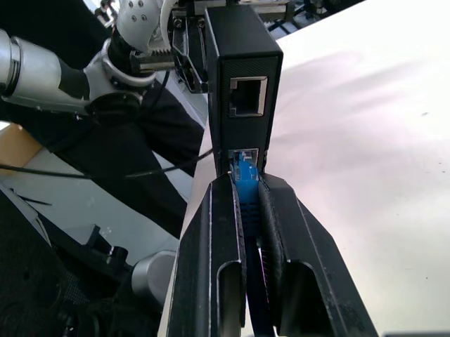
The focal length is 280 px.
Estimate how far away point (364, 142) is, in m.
0.252
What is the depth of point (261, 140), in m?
0.097
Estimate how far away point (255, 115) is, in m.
0.091
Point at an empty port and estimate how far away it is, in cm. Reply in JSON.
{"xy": [247, 96], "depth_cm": 8.6}
